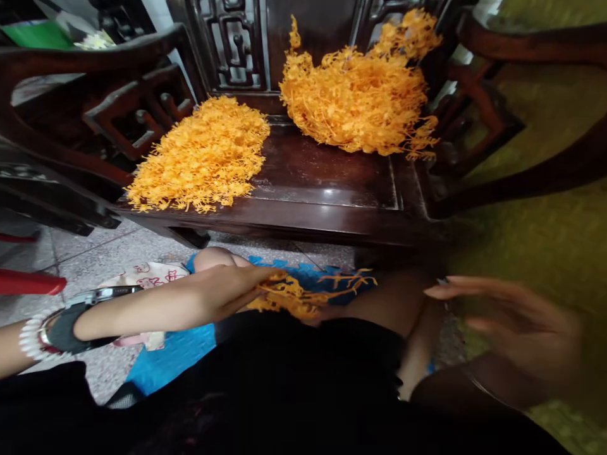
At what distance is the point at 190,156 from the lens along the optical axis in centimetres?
33.0

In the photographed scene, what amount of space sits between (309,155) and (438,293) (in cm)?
42.5

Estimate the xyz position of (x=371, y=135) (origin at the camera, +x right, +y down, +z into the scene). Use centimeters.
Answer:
(13.4, -24.6, 41.8)

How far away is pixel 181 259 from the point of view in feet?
2.09

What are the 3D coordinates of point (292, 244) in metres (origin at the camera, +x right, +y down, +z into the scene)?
(-0.041, 0.080, 0.690)

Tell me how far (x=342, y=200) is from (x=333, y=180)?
7.0 cm

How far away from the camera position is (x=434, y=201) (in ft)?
1.19

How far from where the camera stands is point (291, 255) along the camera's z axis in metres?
0.67

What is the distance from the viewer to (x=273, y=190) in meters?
0.40

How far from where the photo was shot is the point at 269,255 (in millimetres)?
657

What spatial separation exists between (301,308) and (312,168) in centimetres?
36.4

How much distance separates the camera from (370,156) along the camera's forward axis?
47.3 centimetres

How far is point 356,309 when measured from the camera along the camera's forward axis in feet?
1.66

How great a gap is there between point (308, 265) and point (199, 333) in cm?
38.6

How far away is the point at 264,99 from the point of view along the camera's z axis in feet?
1.77

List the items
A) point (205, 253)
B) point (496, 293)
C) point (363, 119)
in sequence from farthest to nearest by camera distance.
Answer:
point (205, 253) > point (363, 119) > point (496, 293)

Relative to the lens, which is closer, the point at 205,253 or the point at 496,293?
the point at 496,293

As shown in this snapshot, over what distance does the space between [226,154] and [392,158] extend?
36.0cm

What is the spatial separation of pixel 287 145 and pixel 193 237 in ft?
1.45

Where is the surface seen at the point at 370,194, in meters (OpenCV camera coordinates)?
(0.127, -0.086, 0.404)

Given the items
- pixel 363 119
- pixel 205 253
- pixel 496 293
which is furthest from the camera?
pixel 205 253
